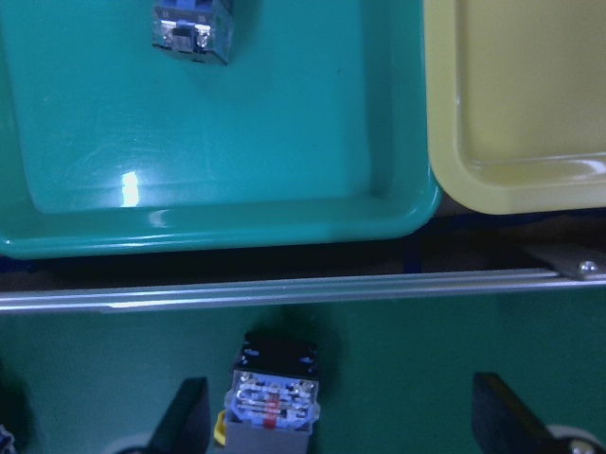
| the yellow button at (220, 429) camera depth | 19.1 centimeters |
| further back: the point at (503, 342) or the point at (273, 247) | the point at (273, 247) |
| the point at (210, 298) depth | 19.1 centimeters |
| estimated depth of the point at (374, 223) | 22.6 centimeters |
| distance camera to the point at (225, 165) | 24.7 centimeters |
| the point at (392, 163) depth (from camera) | 24.3 centimeters |
